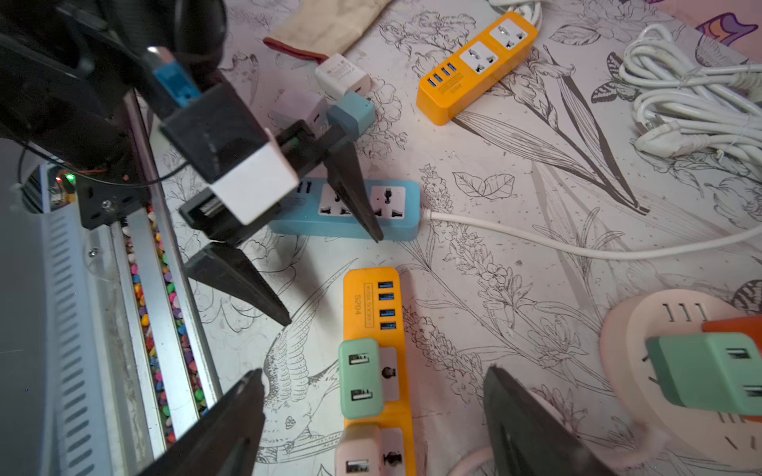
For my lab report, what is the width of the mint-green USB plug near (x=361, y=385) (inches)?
1.0 inches

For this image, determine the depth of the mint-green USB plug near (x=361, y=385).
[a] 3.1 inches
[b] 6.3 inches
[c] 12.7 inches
b

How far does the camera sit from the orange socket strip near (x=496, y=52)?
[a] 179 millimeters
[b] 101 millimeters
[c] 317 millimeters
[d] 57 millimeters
c

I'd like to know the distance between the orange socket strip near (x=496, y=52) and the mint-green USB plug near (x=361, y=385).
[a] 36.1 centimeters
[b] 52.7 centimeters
a

